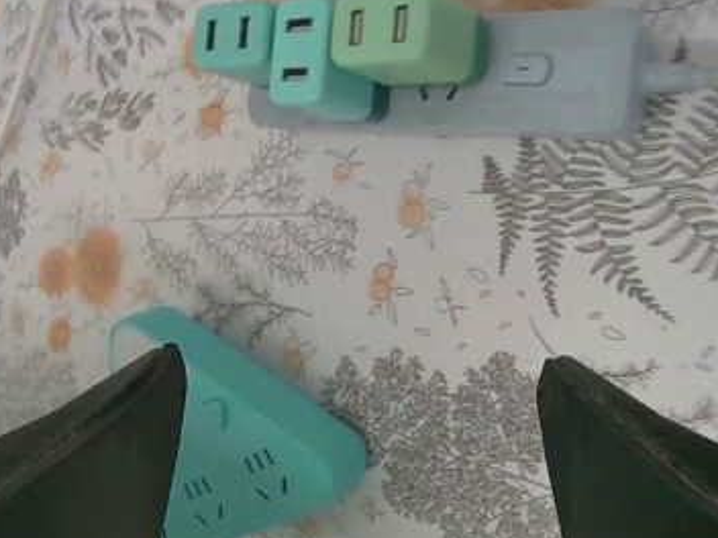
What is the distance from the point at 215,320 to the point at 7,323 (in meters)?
0.189

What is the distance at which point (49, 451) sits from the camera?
9.5 centimetres

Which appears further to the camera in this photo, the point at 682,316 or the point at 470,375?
the point at 470,375

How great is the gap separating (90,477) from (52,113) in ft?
1.461

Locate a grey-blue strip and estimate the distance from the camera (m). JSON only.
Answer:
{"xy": [570, 78], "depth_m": 0.281}

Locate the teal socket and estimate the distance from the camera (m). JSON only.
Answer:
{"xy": [233, 465], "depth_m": 0.360}

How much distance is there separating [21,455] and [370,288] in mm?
272

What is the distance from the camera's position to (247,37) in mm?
307

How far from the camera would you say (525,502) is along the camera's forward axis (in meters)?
0.319

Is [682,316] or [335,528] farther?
[335,528]

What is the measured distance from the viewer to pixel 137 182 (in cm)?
45.1

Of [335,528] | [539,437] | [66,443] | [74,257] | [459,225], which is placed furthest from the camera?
[74,257]

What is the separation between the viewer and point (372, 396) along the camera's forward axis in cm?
36.1

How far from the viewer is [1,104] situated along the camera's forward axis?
20.88 inches

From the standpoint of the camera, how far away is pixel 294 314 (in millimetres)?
387

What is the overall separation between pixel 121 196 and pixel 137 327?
11.2 cm

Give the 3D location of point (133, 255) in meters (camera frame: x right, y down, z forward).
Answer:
(-0.127, -0.007, 0.453)

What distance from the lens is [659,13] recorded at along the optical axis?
0.290 meters

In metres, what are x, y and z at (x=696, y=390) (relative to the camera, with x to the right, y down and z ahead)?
(0.120, 0.043, 0.282)
